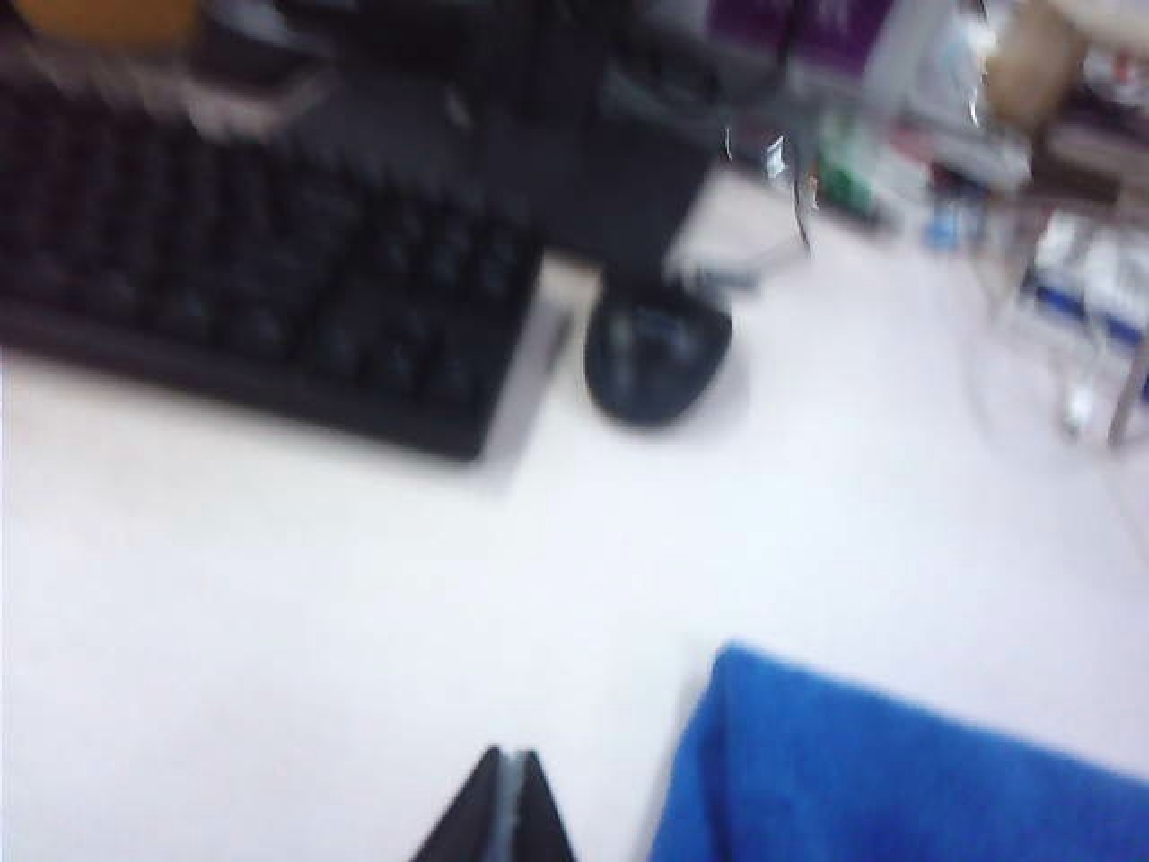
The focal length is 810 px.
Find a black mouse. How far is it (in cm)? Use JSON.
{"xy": [656, 340], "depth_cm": 32.7}
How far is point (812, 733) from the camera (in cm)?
22.2
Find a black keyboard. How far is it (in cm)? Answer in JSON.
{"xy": [248, 273], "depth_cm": 29.0}
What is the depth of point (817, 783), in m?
0.212
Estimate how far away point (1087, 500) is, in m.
0.373
